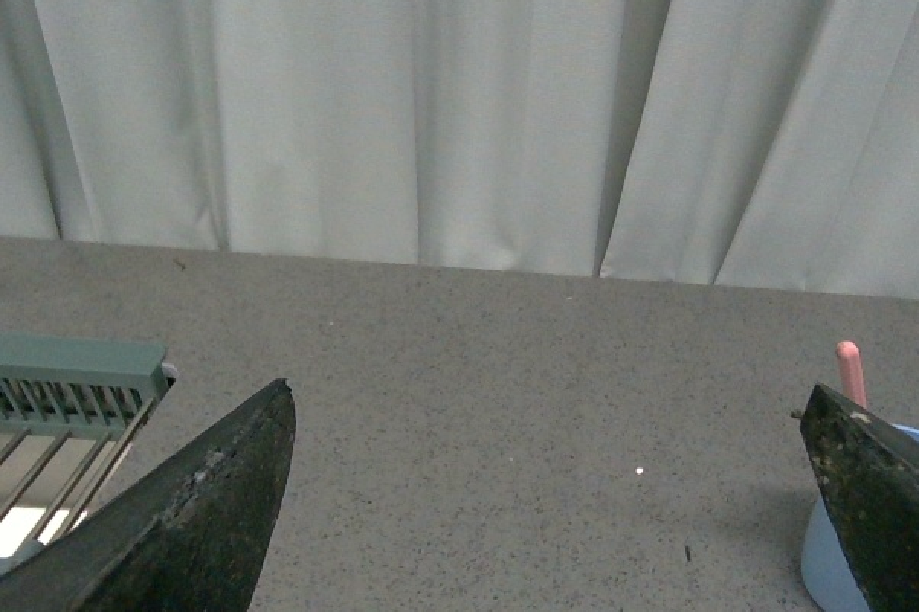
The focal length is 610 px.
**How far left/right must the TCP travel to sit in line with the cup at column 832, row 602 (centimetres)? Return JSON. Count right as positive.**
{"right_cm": 19.3}

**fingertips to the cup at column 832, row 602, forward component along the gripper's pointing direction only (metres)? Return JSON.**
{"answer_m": 0.144}

